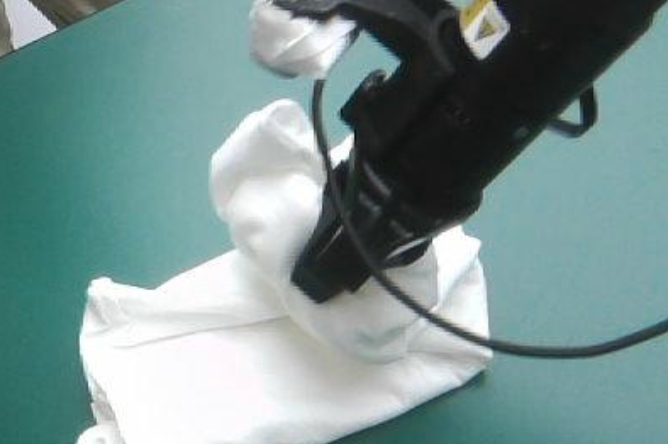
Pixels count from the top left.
Question: Teleop here, how wide is the label located at 482,21 so I can set the jaws?
Answer: 17 millimetres

Question: distance from camera to the cloth located at 219,375?
Answer: 503 millimetres

Question: dist the cloth located at 219,375 to the label located at 482,21?
Answer: 253 millimetres

